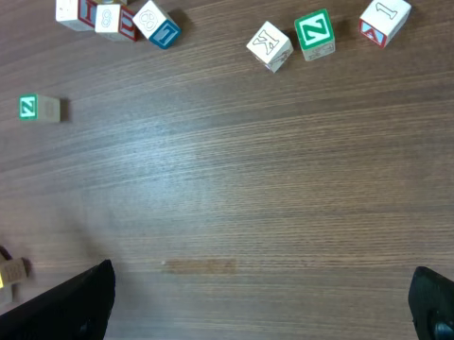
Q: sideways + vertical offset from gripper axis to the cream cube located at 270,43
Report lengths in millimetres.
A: Right 6mm / up 59mm.
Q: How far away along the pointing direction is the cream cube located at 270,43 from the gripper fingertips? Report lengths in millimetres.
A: 231mm.
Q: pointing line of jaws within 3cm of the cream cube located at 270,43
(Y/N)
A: N.
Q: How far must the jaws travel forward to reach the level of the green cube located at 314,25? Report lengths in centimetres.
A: 22.7cm.
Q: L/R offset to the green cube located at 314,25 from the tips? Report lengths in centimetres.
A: Right 4.5cm.
